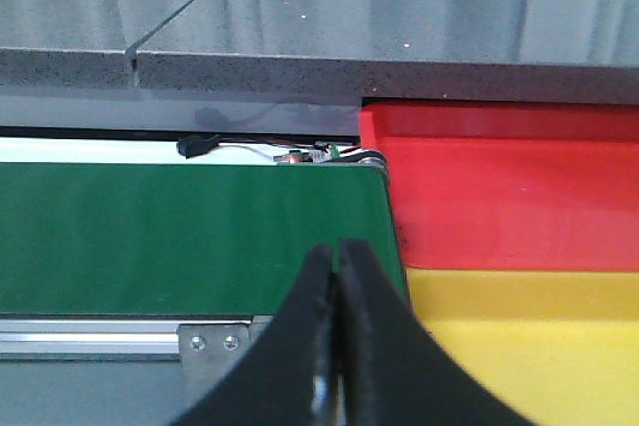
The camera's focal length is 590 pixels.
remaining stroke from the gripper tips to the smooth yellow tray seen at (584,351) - 18.8 cm
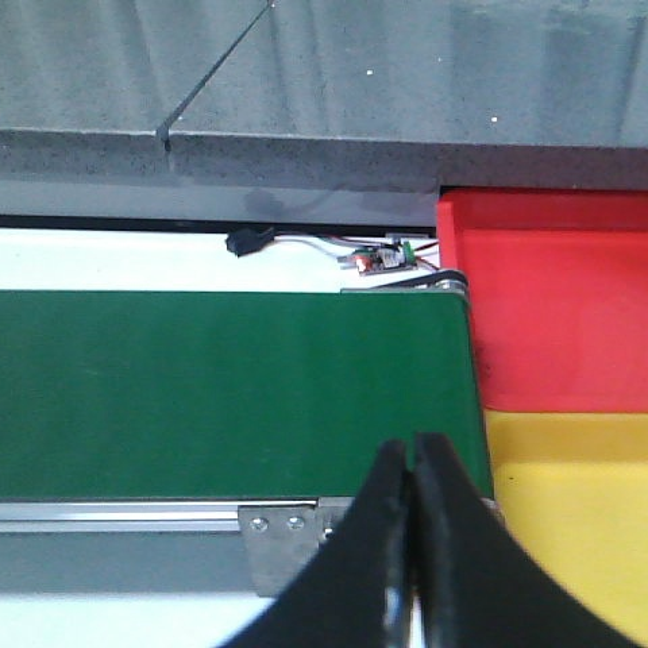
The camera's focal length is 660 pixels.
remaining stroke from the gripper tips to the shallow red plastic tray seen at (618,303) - 37.9 cm
